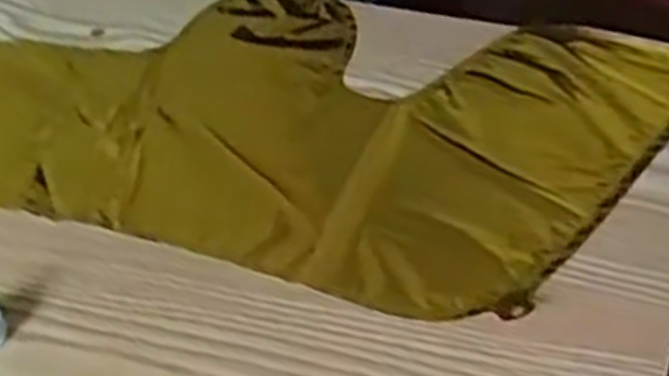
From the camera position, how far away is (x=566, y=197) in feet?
1.455

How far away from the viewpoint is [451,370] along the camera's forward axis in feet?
1.270

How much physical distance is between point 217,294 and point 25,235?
0.323 feet

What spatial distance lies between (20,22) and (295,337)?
0.279 m

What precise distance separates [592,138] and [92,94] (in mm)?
251

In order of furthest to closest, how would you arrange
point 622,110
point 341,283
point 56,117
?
point 56,117 → point 622,110 → point 341,283

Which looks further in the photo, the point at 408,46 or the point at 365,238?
the point at 408,46

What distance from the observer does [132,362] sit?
411 millimetres

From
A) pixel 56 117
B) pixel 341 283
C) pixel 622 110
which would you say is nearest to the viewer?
pixel 341 283

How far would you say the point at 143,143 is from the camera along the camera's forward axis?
50.7cm

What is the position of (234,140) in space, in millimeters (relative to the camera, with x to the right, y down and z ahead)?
(-46, -22, 497)

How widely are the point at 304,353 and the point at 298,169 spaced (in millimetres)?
100

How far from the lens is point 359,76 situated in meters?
0.526

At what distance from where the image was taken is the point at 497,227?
1.433ft

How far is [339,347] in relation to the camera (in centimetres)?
40.3

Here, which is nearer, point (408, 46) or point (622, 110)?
point (622, 110)

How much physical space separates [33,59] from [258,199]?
0.171 m

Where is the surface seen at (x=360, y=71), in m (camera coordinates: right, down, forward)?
(0.014, -0.060, 0.528)

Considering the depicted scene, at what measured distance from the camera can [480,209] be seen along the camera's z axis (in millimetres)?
442

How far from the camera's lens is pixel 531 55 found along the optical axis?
0.517m

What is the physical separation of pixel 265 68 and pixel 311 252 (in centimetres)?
13.4

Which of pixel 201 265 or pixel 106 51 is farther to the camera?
pixel 106 51

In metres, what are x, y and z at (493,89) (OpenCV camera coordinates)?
(0.078, -0.049, 0.497)
